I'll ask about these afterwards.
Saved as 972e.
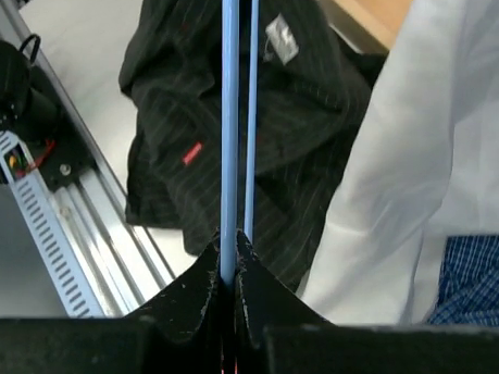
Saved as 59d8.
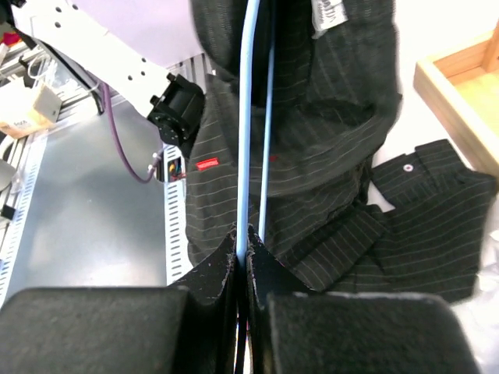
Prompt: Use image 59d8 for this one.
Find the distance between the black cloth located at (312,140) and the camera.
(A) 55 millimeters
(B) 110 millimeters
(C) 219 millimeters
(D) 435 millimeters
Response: C

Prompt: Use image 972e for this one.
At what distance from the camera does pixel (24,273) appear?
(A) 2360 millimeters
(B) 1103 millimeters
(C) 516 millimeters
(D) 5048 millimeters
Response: C

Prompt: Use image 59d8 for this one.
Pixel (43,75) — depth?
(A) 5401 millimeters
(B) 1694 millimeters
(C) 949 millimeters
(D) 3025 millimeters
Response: C

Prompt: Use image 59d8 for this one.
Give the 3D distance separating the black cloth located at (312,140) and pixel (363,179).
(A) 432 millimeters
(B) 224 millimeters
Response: B

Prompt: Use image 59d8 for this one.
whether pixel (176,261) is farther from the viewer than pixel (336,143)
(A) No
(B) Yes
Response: B

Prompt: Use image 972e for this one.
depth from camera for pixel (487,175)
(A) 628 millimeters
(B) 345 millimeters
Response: B

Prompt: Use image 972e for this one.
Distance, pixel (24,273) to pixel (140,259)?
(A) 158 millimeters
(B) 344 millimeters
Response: A

